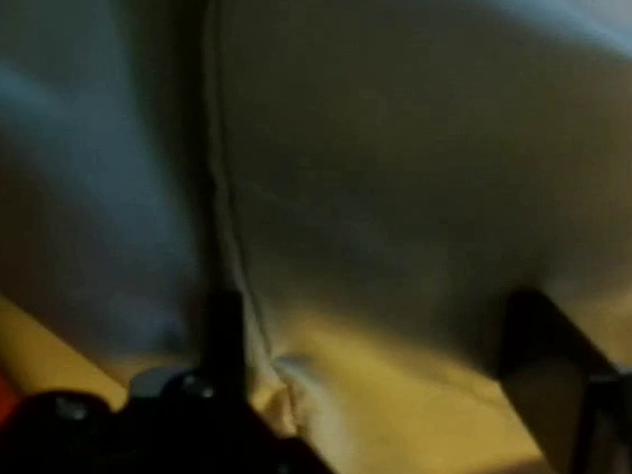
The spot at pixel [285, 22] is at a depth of 6in.
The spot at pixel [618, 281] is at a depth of 7in.
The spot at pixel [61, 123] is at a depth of 6in.
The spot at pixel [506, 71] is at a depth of 6in.
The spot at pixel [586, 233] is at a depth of 7in.
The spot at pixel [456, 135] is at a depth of 6in.
